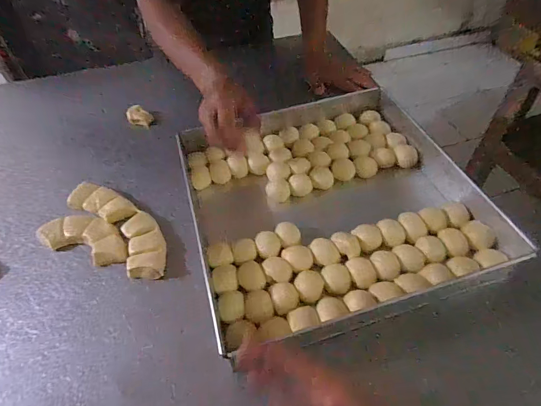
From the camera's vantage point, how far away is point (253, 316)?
0.441 metres

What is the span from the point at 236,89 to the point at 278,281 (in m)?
0.641

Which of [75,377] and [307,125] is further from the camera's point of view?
[307,125]

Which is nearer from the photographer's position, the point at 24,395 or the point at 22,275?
the point at 24,395

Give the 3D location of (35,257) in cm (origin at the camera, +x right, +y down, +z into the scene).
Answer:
(-36.6, 8.6, 54.9)

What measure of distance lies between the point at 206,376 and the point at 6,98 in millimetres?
758

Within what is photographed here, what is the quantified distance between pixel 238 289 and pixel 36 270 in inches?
12.54

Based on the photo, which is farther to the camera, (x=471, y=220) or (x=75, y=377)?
(x=471, y=220)

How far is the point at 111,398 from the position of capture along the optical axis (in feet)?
1.443

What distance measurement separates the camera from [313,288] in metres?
0.460

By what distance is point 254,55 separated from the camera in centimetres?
93.6

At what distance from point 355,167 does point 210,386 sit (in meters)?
0.410

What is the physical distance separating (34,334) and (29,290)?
76 millimetres

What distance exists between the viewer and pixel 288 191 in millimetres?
587

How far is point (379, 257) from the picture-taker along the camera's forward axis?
481mm

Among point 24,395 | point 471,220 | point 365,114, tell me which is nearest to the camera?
point 24,395

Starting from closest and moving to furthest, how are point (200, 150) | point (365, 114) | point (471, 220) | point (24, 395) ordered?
point (24, 395), point (471, 220), point (200, 150), point (365, 114)

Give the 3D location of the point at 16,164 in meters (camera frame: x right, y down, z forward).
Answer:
(-0.537, -0.082, 0.746)

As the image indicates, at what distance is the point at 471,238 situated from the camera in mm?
491

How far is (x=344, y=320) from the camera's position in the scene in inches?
16.77

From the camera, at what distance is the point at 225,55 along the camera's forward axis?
0.916 meters

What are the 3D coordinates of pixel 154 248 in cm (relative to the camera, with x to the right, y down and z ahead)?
(-17.5, 6.9, 52.7)

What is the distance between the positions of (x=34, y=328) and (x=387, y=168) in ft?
1.922
